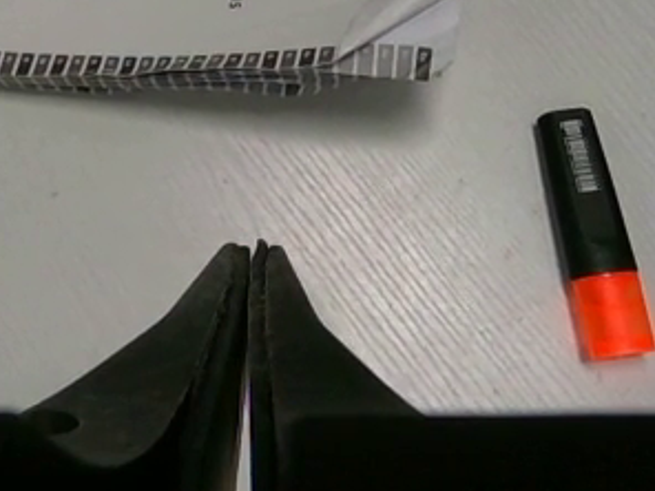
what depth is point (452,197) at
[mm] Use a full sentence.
Point (452,197) lies at roughly 372 mm from the camera.
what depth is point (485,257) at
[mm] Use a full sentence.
Point (485,257) lies at roughly 366 mm from the camera.
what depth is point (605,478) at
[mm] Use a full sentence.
Point (605,478) lies at roughly 34 mm from the camera.
